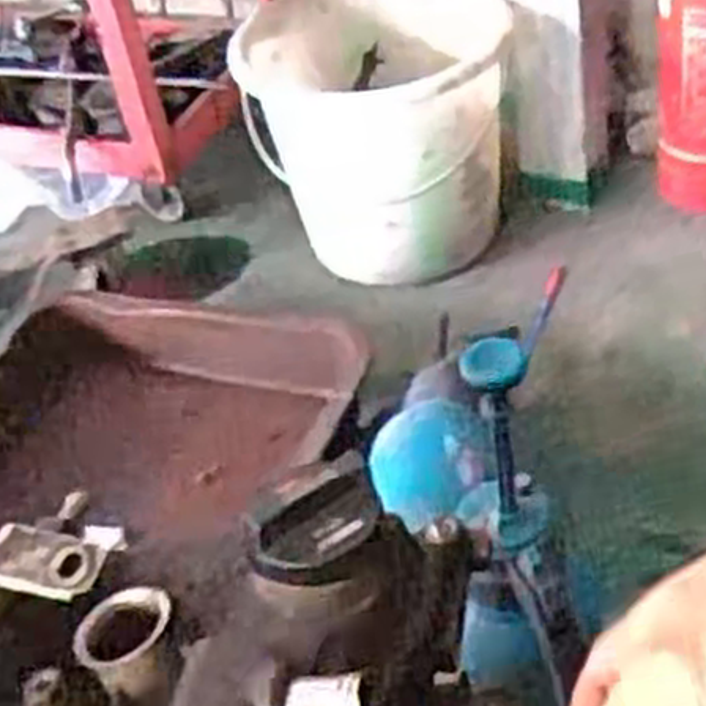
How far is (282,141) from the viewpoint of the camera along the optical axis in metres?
1.44

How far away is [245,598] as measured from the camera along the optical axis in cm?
50.2

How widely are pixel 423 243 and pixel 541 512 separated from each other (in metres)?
0.69

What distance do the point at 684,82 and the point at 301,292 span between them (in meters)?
0.57

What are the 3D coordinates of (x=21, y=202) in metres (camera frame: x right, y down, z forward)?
(-0.458, -0.213, 1.789)

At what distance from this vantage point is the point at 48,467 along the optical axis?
1344mm

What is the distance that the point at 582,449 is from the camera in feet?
4.34

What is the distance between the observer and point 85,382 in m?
1.41

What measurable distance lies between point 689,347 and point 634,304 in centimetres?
8.9

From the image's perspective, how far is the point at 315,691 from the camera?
0.43m

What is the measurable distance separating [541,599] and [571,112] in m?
0.90

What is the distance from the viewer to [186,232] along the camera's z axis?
173.9cm

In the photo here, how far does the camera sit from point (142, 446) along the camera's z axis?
4.525ft

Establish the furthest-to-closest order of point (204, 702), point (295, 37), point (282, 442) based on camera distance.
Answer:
point (295, 37)
point (282, 442)
point (204, 702)

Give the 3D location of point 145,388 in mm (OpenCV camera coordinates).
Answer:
(-228, 37, 1438)

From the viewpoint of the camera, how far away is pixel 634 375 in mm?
1429

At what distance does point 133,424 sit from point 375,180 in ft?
1.27

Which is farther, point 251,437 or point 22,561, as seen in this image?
point 251,437

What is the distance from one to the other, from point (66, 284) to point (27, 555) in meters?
1.16

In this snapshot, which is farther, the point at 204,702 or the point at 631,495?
the point at 631,495

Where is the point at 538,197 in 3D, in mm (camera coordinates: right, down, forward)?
(244, -204, 1619)

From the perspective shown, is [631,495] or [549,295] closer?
[631,495]

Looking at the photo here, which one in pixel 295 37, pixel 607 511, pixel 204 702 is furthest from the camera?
pixel 295 37
